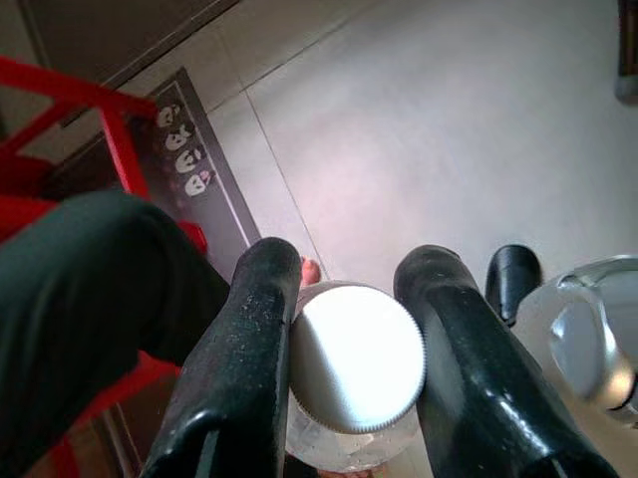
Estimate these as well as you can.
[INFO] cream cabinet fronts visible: No.
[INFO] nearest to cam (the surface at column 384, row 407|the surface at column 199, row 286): surface at column 384, row 407
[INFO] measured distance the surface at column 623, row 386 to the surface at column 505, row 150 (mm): 443
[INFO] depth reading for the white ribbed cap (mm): 74
